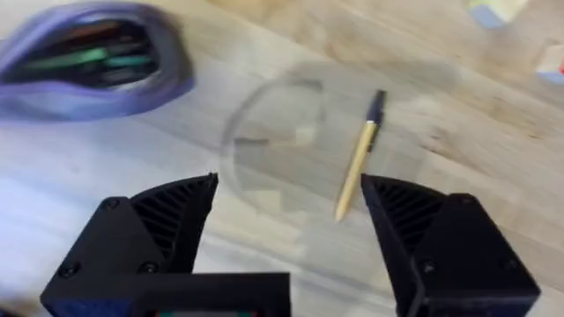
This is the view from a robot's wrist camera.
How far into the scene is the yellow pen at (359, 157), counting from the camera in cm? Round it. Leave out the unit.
34
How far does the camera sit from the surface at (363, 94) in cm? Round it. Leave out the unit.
33
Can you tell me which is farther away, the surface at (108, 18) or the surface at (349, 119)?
surface at (349, 119)
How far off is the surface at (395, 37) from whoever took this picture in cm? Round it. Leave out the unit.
32
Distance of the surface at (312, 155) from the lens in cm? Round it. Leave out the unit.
35
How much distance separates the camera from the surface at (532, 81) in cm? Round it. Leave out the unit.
33
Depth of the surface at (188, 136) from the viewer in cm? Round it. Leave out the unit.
34
